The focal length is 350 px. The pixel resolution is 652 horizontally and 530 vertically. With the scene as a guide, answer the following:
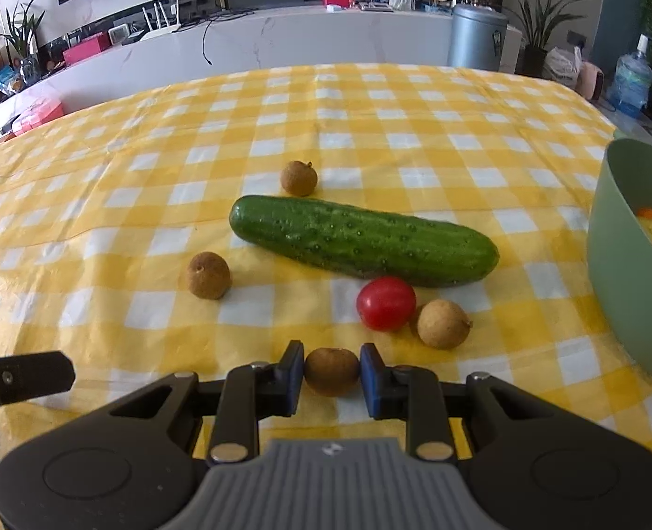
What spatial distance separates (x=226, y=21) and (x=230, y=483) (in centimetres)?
170.2

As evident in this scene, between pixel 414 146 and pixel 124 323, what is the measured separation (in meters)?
0.27

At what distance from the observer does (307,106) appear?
13.85 inches

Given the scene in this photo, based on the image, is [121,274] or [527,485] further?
[121,274]

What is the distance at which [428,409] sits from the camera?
72 mm

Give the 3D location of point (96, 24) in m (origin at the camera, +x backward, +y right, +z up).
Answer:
(-1.282, -1.294, 1.344)

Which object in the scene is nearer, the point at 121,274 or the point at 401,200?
the point at 121,274

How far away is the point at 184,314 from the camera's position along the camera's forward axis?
0.19 metres

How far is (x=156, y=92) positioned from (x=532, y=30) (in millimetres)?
1938

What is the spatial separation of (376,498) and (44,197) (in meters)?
0.41

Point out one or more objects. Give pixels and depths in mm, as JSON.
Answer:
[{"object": "small brown longan", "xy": [332, 371], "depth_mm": 122}, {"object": "yellow-and-white checked cloth", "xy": [385, 126], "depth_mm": 319}, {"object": "red cherry tomato", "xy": [385, 303], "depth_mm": 170}, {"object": "green cucumber", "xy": [361, 246], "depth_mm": 181}, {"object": "green bowl", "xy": [628, 291], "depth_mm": 133}]

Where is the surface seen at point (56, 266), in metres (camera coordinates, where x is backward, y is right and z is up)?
(-0.218, -0.215, 0.000)

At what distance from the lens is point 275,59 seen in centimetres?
141.0

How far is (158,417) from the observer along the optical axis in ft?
0.21

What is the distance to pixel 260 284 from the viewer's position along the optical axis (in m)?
0.20

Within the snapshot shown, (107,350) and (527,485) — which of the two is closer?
(527,485)

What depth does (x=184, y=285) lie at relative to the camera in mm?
204

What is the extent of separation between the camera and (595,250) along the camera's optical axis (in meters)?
0.17
